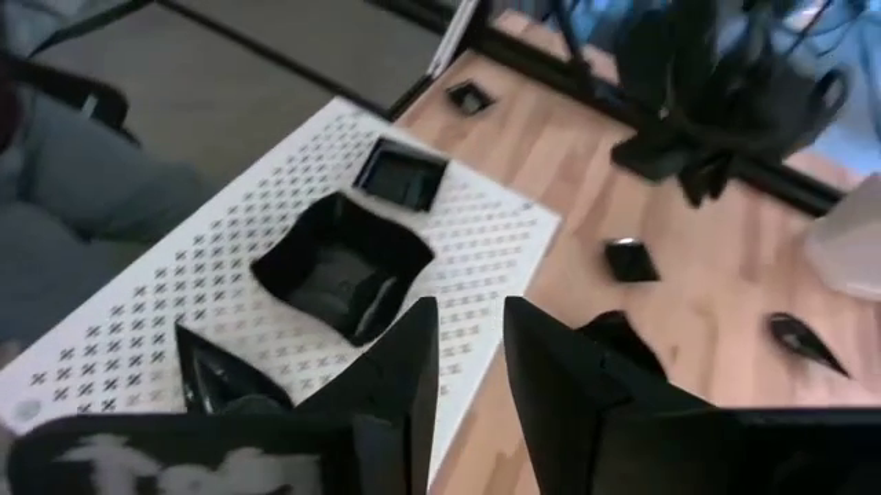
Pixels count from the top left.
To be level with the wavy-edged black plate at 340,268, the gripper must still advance 18 centimetres.
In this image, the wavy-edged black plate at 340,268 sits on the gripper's left.
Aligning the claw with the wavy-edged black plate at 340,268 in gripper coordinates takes 8 centimetres left and 7 centimetres down.
